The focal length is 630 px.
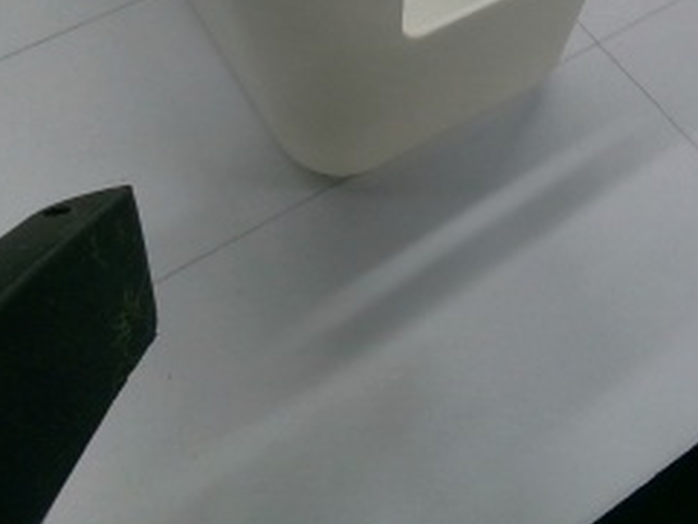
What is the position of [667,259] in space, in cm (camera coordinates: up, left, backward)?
(0.1, -8.5, -15.9)

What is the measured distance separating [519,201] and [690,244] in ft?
0.155

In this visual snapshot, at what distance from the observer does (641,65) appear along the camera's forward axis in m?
0.185

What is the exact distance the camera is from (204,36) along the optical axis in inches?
7.88

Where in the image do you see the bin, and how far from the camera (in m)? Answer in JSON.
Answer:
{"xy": [409, 36], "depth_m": 0.125}

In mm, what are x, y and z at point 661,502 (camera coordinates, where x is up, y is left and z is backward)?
(-55, -71, -135)

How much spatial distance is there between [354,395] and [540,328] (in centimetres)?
4.9

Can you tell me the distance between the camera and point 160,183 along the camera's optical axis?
0.589 feet

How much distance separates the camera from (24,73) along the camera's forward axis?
0.198 m

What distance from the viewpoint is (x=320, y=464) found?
0.478ft

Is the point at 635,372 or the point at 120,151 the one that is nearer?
the point at 635,372

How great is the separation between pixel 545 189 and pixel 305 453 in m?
0.094

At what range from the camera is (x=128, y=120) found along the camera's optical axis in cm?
18.9

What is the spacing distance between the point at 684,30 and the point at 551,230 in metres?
0.087

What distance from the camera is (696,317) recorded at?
153mm

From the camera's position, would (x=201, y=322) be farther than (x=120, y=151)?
No

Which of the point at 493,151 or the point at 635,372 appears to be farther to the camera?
the point at 493,151

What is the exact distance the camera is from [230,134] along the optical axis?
0.185m
